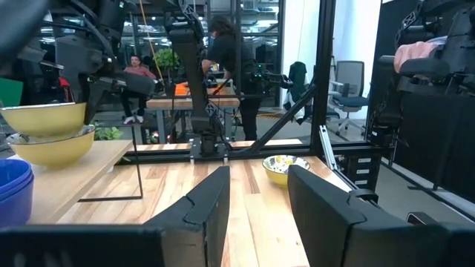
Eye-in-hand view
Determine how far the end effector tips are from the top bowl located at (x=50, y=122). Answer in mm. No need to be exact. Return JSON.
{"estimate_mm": 379}
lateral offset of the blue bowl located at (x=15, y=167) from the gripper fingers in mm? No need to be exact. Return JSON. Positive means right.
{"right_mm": -269}
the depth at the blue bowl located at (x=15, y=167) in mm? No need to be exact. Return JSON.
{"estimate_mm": 276}
